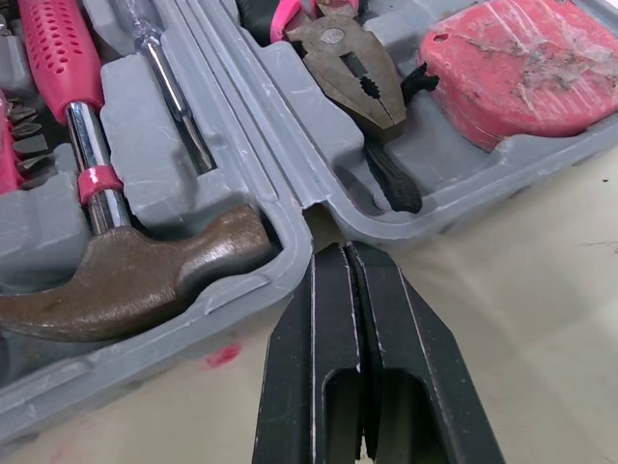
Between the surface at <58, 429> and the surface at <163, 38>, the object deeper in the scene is the surface at <163, 38>.
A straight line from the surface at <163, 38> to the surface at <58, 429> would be 126 mm long.
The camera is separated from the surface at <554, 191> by 115 mm.
